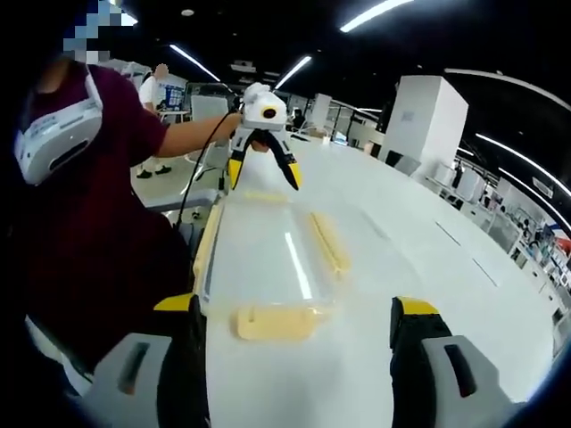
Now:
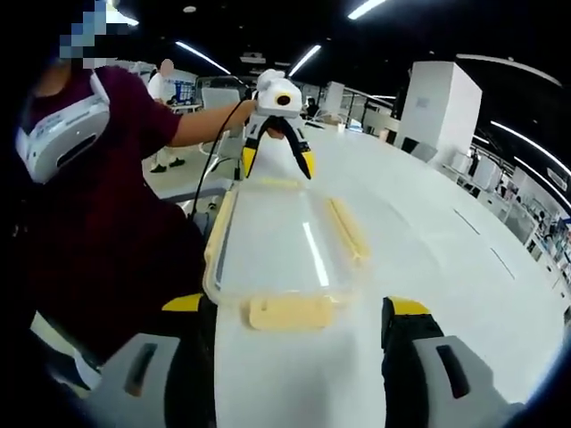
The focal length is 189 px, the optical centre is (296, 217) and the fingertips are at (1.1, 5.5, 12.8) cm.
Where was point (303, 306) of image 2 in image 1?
[288, 317]
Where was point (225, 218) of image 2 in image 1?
[212, 231]
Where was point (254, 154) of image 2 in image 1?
[240, 166]
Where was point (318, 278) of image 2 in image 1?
[301, 291]
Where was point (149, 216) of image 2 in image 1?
[137, 223]
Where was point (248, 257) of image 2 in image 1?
[235, 270]
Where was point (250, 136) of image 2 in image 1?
[236, 149]
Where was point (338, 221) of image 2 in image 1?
[319, 235]
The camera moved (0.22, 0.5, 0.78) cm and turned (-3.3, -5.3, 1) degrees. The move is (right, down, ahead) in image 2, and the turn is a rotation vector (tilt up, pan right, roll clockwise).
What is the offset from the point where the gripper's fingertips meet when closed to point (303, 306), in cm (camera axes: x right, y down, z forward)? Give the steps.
In image 1: (288, 317)
Lens distortion: small
With the camera's turn undone = (288, 317) rotated by (3.3, 5.3, -1) degrees = (307, 304)
Parallax in x = 307 - 303 = 4 px, too small to triangulate
Depth by eye ≈ 13.9 cm
Right of the camera ≈ 0.6 cm
Down from the camera ≈ 7.1 cm
Offset = (right, down, depth) - fingertips = (0.6, 7.1, 13.9) - (1.1, 5.5, 12.8) = (-0.5, 1.6, 1.1) cm
Between the fingers? maybe
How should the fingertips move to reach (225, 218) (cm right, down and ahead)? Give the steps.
In image 1: (212, 231)
Lens distortion: small
With the camera's turn undone = (212, 231) rotated by (3.3, 5.3, -1) degrees = (233, 221)
Parallax in x = 233 - 225 = 8 px, too small to triangulate
Depth by eye ≈ 20.5 cm
Right of the camera ≈ -8.1 cm
Down from the camera ≈ 0.1 cm
Offset = (right, down, depth) - fingertips = (-8.1, 0.1, 20.5) - (1.1, 5.5, 12.8) = (-9.2, -5.4, 7.7) cm
Between the fingers? no
